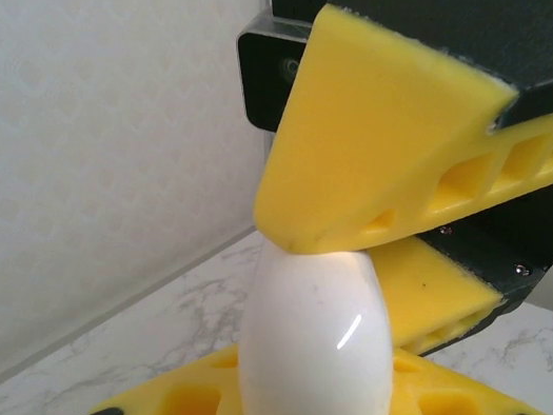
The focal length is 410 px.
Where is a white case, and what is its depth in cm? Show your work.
Location: (317, 348)
Edges: (238, 367), (392, 367)
Size in the image = 392 − 238 = 154 px
True size ≈ 2.2 cm
Depth = focal length × true size / size in the image = 410 × 2.2 / 154 = 5.9 cm
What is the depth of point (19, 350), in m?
0.538
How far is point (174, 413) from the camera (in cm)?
6.6
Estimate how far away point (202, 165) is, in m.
0.729
